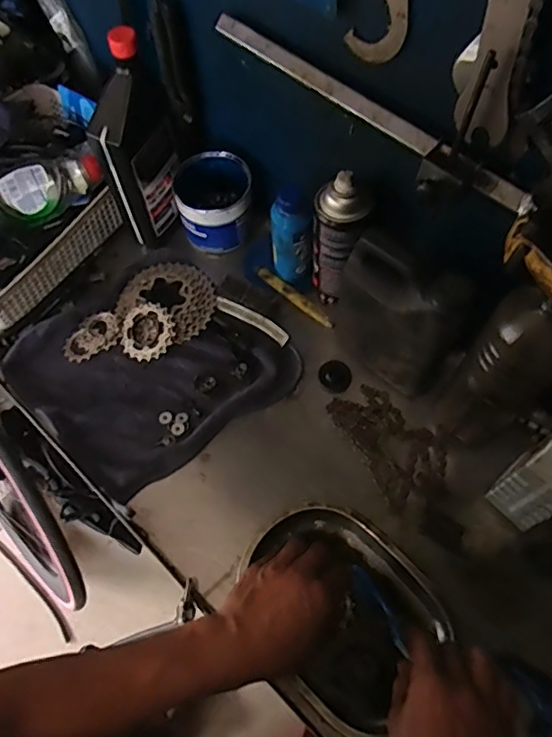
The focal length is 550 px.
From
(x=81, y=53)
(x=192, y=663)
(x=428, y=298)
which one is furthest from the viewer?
(x=81, y=53)

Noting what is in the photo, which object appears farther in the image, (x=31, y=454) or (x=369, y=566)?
(x=31, y=454)

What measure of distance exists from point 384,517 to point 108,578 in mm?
1006

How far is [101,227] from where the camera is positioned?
739 millimetres

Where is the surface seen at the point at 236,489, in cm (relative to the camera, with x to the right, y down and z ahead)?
(-4.4, 13.4, 60.4)

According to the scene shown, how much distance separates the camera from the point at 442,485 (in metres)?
0.607

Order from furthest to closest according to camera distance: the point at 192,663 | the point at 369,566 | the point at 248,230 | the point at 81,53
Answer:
the point at 81,53, the point at 248,230, the point at 369,566, the point at 192,663

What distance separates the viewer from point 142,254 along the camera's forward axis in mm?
767

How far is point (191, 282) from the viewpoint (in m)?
0.723

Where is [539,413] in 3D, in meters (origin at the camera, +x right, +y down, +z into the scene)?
(0.302, 0.051, 0.627)

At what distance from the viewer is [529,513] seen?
537 mm

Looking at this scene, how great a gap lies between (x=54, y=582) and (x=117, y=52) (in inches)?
43.11

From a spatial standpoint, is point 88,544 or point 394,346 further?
point 88,544

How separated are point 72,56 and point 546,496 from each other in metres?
0.898

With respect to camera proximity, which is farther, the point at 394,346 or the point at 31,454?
the point at 31,454

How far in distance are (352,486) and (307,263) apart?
0.912 ft

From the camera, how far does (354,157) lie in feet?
1.883

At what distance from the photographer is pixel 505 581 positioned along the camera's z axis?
1.868ft

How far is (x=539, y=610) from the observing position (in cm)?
55.5

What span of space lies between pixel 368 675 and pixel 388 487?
18.3 centimetres

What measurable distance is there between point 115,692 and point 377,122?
515 mm

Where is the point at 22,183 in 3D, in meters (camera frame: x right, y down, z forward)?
(-0.316, -0.231, 0.684)

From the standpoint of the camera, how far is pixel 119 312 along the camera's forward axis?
707mm
